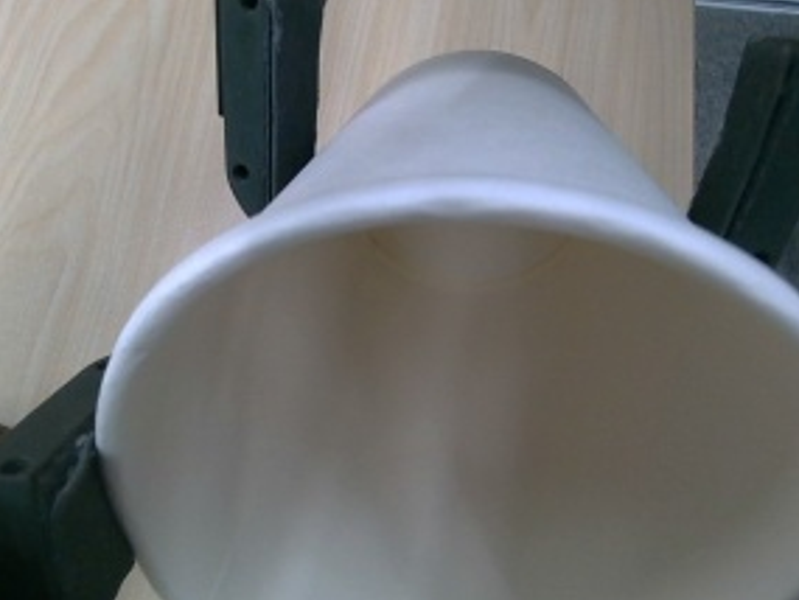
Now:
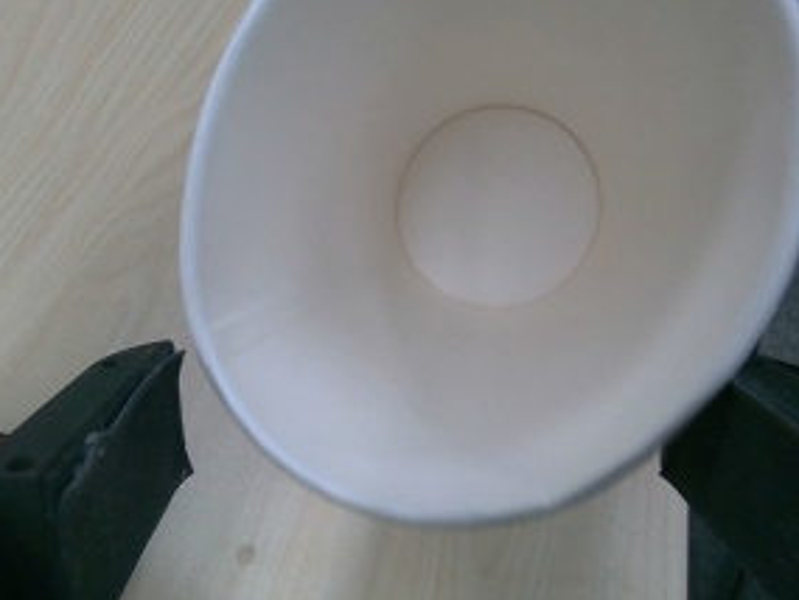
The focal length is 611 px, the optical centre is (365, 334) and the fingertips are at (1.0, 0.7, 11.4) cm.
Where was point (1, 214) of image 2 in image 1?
out of view
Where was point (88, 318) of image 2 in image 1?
[24, 272]
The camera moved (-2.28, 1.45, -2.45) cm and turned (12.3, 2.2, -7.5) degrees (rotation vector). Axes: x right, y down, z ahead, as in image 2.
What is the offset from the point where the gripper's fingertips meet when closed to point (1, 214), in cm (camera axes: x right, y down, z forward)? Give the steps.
Same point in image 1: out of view, so can't triangulate
Depth by eye ~ 27.1 cm
Right of the camera ~ -16.3 cm
Down from the camera ~ -5.4 cm
From the fingertips = (right, down, depth) - fingertips = (-16.3, -5.4, 27.1) - (1.0, 0.7, 11.4) = (-17.3, -6.1, 15.7) cm
Between the fingers? no
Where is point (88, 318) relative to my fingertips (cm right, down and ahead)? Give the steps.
Same point in image 1: (24, 272)
Lens distortion: small
Without the rotation = (24, 272) rotated by (-12.3, -2.2, 7.5) degrees = (-2, 357)
Shift in x = -2 - 88 = -90 px
Pixels from centre = -2 - 365 = -367 px
Depth = (focal length * move right - pixels from centre * move ahead) / shift = (611 * (-2.28) - (-367) * (-2.45)) / (-90) = (-1393.08 - 899.15) / (-90) = -2292.23 / (-90) = 25.5 cm
Right of the camera = (x - centre x) * depth / focal length = (88 - 365) * 25.5 / 611 = -11.6 cm
Down from the camera = (y - centre y) * depth / focal length = (318 - 334) * 25.5 / 611 = -0.7 cm
From the fingertips = (right, down, depth) - fingertips = (-11.6, -0.7, 25.5) - (1.0, 0.7, 11.4) = (-12.6, -1.4, 14.1) cm
Between the fingers? no
